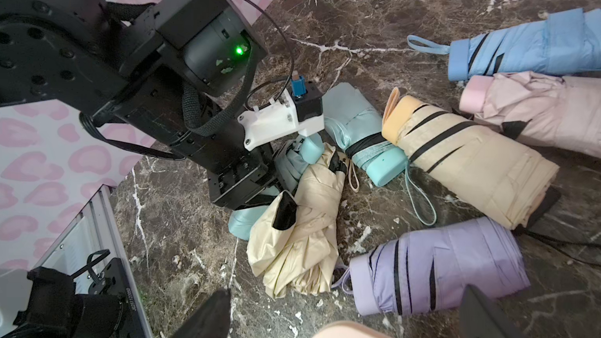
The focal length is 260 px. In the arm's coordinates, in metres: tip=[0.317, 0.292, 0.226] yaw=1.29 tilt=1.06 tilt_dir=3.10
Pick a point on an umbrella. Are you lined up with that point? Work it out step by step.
Umbrella: at (566, 44)
Where the gripper would land, going straight down: (420, 321)
Gap right in the image ≈ 0.192 m
Gap up in the image ≈ 0.233 m
Image right, in the arm's axes = (cos(yaw), sin(yaw)) = (cos(1.29), sin(1.29)) = (0.277, 0.961)
Image up, in the arm's axes = (-sin(yaw), cos(yaw)) = (-0.961, 0.277)
Move = gap right × image right + gap up × image up = 0.192 × (0.277, 0.961) + 0.233 × (-0.961, 0.277) = (-0.171, 0.249) m
New position = tip + move = (0.317, 0.292) + (-0.171, 0.249) = (0.146, 0.541) m
Distance to move = √((-0.171)² + 0.249²) = 0.302 m
Lined up (within 0.02 m)? 0.302 ≥ 0.02, so no
